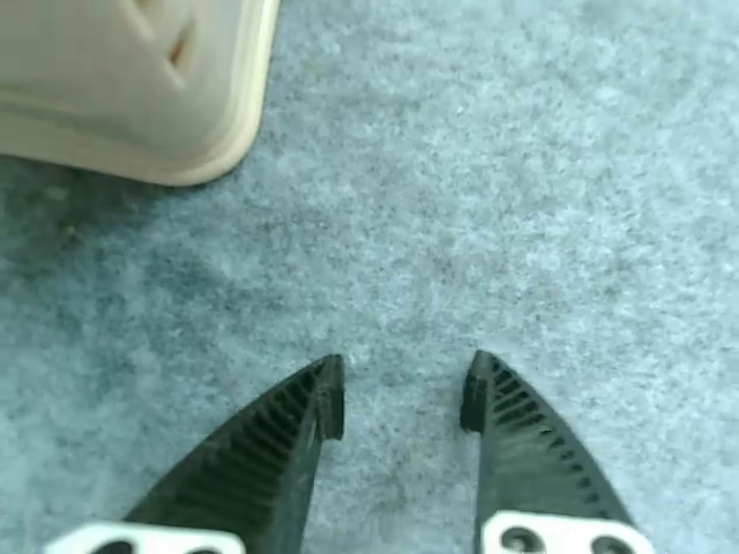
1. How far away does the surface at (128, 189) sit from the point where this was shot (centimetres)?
Close to 14.4 centimetres.
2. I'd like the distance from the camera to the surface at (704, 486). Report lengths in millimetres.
It's about 145 millimetres away.
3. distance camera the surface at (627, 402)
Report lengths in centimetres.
It's 14.5 centimetres away.
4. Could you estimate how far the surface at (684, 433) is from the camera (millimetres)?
The camera is 145 millimetres from the surface at (684, 433).
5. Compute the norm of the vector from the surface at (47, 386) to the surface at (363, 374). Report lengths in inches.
3.1 inches
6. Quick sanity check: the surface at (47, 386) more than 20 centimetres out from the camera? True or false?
False.
